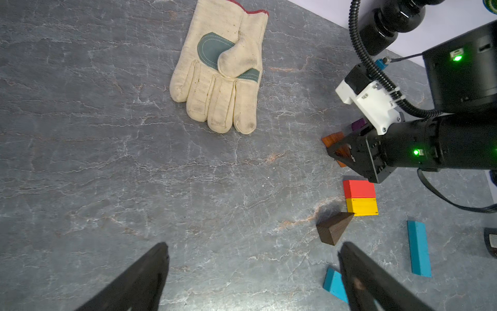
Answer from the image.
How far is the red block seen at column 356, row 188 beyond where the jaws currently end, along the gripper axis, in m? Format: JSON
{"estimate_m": 0.193}
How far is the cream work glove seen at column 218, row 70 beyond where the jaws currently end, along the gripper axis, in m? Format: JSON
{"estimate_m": 0.235}
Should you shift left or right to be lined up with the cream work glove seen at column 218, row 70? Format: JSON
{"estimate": "left"}
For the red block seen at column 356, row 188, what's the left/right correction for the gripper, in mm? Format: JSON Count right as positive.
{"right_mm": 191}
